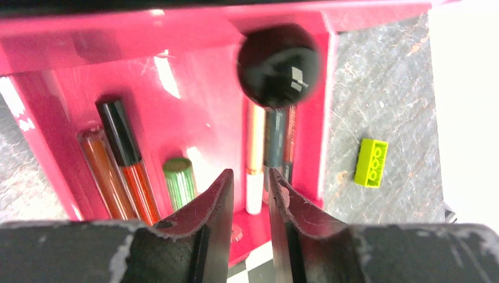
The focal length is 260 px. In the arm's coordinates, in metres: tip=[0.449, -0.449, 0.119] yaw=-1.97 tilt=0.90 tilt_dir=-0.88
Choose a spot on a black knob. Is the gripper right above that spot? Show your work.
Black knob: pixel (278, 65)
Where the gripper would land: (220, 162)
Error right in the image ≈ -0.023 m (measured parallel to the ground, though from here the point appears right of the landing spot)
Error up in the image ≈ 0.050 m
Image right, in the arm's axes = (cos(yaw), sin(yaw)) = (cos(-1.97), sin(-1.97)) = (-0.389, -0.921)
Image up, in the arm's axes = (-sin(yaw), cos(yaw)) = (0.921, -0.389)
Move = error right × image right + error up × image up = -0.023 × (-0.389, -0.921) + 0.050 × (0.921, -0.389) = (0.055, 0.002) m
Goal = tip + move = (0.449, -0.449) + (0.055, 0.002) = (0.504, -0.447) m
Length of the move = √(0.055² + 0.002²) = 0.055 m
Lined up (within 0.02 m)? 0.055 ≥ 0.02, so no
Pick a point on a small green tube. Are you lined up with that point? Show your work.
Small green tube: pixel (179, 181)
Where the gripper would land: (220, 162)
Error right in the image ≈ -0.033 m
Error up in the image ≈ -0.007 m
Image right, in the arm's axes = (cos(yaw), sin(yaw)) = (cos(-1.97), sin(-1.97)) = (-0.389, -0.921)
Image up, in the arm's axes = (-sin(yaw), cos(yaw)) = (0.921, -0.389)
Move = error right × image right + error up × image up = -0.033 × (-0.389, -0.921) + (-0.007) × (0.921, -0.389) = (0.006, 0.033) m
Goal = tip + move = (0.449, -0.449) + (0.006, 0.033) = (0.455, -0.416) m
Length of the move = √(0.006² + 0.033²) = 0.034 m
Lined up (within 0.02 m)? 0.034 ≥ 0.02, so no
